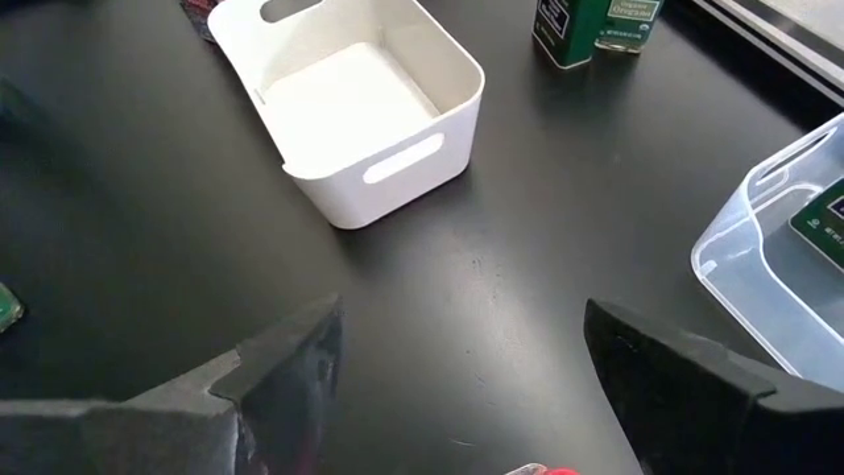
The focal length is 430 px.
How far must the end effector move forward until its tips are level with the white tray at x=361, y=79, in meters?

0.318 meters more.

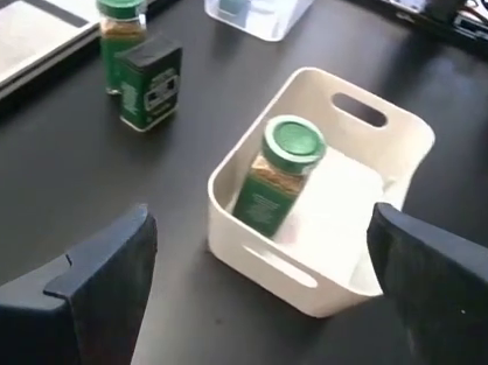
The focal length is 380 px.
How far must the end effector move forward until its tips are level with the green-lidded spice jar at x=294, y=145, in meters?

0.149 meters more.

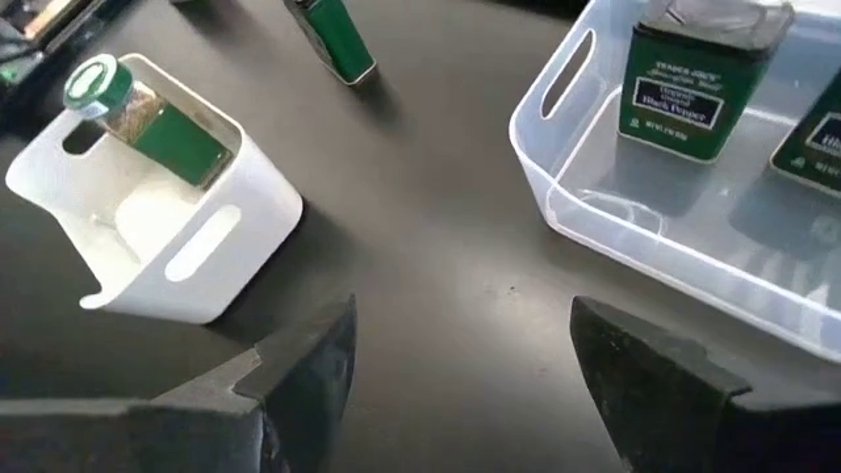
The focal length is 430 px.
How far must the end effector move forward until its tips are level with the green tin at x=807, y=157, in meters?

0.117 meters more.

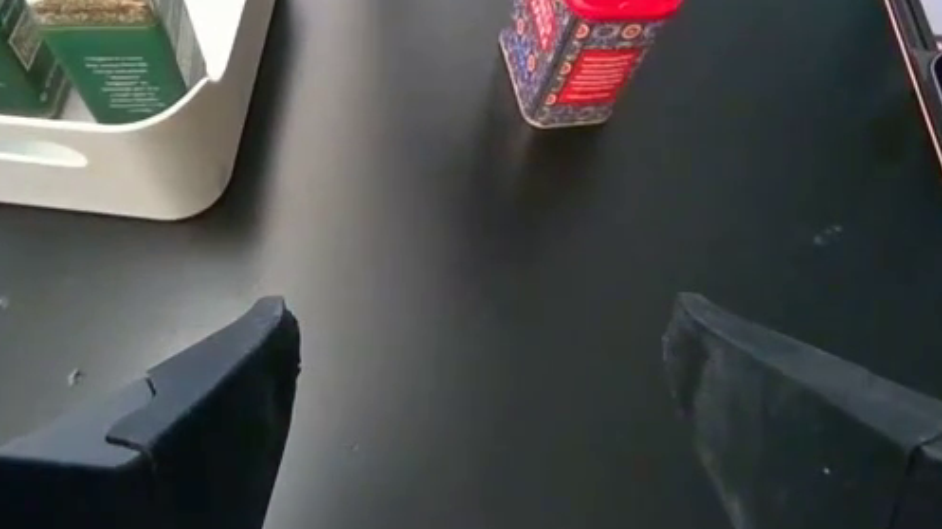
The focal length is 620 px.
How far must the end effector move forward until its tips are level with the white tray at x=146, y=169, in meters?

0.114 meters more.

